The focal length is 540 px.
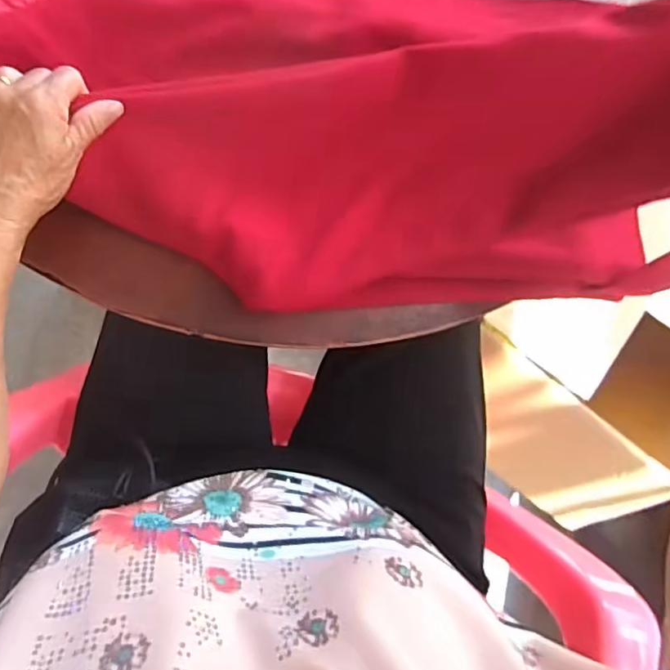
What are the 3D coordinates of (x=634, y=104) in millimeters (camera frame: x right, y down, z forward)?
(189, -153, 373)

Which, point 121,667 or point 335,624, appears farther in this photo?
point 335,624

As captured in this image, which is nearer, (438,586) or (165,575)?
(165,575)

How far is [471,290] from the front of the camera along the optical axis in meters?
0.448

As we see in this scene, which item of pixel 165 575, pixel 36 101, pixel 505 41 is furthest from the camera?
pixel 505 41

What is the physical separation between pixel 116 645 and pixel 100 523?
0.282 ft

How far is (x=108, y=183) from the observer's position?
0.353 metres

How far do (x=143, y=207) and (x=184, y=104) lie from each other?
8.2 centimetres

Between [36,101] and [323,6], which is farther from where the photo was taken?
[323,6]

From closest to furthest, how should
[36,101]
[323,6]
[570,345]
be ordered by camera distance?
[36,101], [323,6], [570,345]

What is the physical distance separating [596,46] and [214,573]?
394 mm

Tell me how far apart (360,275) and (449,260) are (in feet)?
0.219

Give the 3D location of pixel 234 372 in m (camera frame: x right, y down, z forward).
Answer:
(-0.101, 0.034, 0.527)

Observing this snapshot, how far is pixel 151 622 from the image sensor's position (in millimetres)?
235

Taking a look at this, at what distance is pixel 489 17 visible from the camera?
0.422 m

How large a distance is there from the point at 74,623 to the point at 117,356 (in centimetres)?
26.0

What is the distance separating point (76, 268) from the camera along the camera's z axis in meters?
0.389

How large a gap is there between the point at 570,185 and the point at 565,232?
0.127 feet

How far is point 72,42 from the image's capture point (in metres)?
0.358

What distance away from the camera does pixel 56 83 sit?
312 mm

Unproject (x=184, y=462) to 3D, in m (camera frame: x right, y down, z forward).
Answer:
(-0.138, 0.110, 0.484)

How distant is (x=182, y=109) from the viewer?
36.5 cm

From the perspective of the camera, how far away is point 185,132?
0.369m
